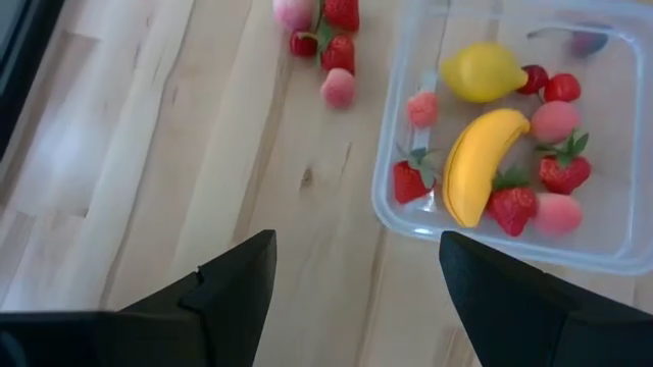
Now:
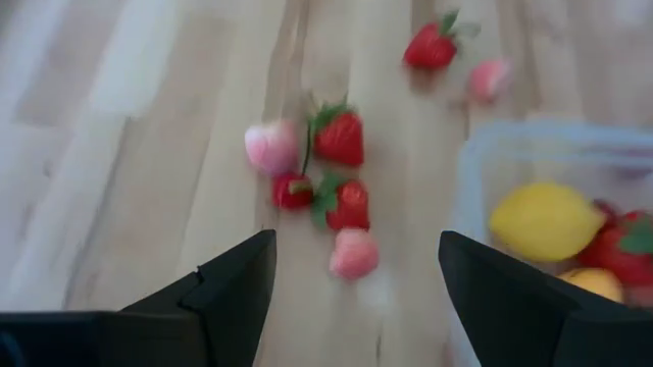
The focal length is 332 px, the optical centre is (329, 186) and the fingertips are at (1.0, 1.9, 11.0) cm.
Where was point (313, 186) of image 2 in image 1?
[316, 36]
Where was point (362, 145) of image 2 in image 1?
[358, 11]
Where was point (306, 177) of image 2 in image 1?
[316, 34]
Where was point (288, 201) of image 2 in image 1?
[298, 46]
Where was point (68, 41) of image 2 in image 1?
out of view
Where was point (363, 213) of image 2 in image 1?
[350, 59]
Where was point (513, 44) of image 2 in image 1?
out of view
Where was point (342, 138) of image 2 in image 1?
[342, 4]
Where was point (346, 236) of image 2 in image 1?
[333, 72]
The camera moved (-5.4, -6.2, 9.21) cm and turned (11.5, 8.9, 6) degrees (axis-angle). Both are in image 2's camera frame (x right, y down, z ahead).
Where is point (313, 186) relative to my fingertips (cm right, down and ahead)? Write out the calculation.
In image 1: (316, 36)
Lens distortion: small
Without the rotation = (316, 36) rotated by (-11.5, -8.9, -6) degrees = (254, 113)
Shift in y = 113 − 186 = -73 px
Pixels from centre = 113 − 186 = -73 px
Depth = (focal length × move down − pixels from centre × move ahead) / shift = (332 × (-6.2) − (-73) × 9.21) / (-73) = (-2058.4 − (-672.33)) / (-73) = -1386.07 / (-73) = 19.0 cm
Right of the camera = (x − centre x) × depth / focal length = (313 − 329) × 19.0 / 332 = -0.9 cm
Down from the camera = (y − centre y) × depth / focal length = (186 − 186) × 19.0 / 332 = 0.0 cm
Offset = (right, down, depth) − fingertips = (-0.9, 0.0, 19.0) − (1.0, 1.9, 11.0) = (-1.9, -1.9, 8.0) cm
Between the fingers? no
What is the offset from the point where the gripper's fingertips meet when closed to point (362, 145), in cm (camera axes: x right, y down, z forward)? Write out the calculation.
In image 1: (358, 11)
Lens distortion: small
Without the rotation = (358, 11) rotated by (-11.5, -8.9, -6) degrees = (292, 89)
Shift in x = 292 − 362 = -70 px
Pixels from centre = 292 − 329 = -37 px
Depth = (focal length × move right − pixels from centre × move ahead) / shift = (332 × (-5.4) − (-37) × 9.21) / (-70) = (-1792.8 − (-340.77)) / (-70) = -1452.03 / (-70) = 20.7 cm
Right of the camera = (x − centre x) × depth / focal length = (362 − 329) × 20.7 / 332 = 2.1 cm
Down from the camera = (y − centre y) × depth / focal length = (145 − 186) × 20.7 / 332 = -2.6 cm
Offset = (right, down, depth) − fingertips = (2.1, -2.6, 20.7) − (1.0, 1.9, 11.0) = (1.1, -4.5, 9.7) cm
Between the fingers? no
